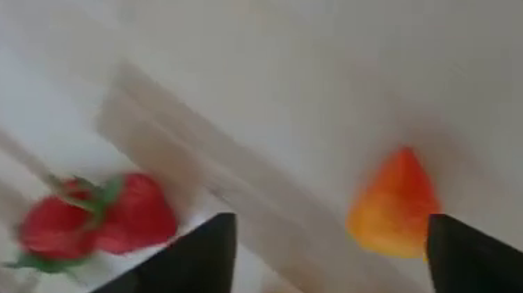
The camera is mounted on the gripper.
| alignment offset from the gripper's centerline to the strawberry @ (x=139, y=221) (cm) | left by 7, down by 3 |
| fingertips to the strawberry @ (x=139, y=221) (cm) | 9 |
